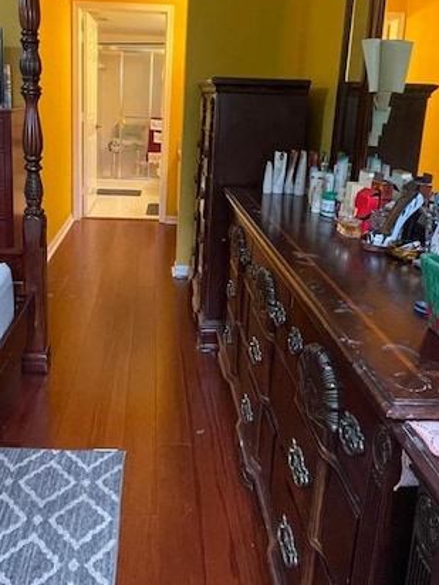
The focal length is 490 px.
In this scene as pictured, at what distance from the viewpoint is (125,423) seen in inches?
84.7

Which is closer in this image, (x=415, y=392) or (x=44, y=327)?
(x=415, y=392)

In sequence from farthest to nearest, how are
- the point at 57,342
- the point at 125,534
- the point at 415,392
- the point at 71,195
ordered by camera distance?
the point at 71,195 → the point at 57,342 → the point at 125,534 → the point at 415,392

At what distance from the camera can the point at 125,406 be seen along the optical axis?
7.41ft

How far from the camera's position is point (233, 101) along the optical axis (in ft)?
7.70

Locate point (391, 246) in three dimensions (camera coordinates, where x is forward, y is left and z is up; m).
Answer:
(1.46, -0.48, 0.15)

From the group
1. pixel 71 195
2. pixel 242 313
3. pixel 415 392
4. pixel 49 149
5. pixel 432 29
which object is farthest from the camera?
pixel 71 195

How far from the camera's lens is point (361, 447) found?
0.94m

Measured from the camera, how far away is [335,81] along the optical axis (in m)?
2.21

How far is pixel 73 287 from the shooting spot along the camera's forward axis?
344cm

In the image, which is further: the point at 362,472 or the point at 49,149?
the point at 49,149

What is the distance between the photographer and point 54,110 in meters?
3.81

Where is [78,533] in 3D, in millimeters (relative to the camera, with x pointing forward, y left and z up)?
(1647, 445, -715)

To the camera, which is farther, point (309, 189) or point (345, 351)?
point (309, 189)

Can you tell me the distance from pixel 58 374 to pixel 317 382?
167 centimetres

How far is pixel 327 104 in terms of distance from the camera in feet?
7.67

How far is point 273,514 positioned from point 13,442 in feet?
3.40

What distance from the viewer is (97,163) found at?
6760 millimetres

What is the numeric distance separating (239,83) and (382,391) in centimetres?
191

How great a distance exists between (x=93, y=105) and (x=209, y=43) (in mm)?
2613

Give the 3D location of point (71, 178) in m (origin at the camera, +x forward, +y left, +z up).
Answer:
(4.76, 1.51, 1.19)

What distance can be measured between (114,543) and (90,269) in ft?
8.02

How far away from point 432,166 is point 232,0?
7.47ft
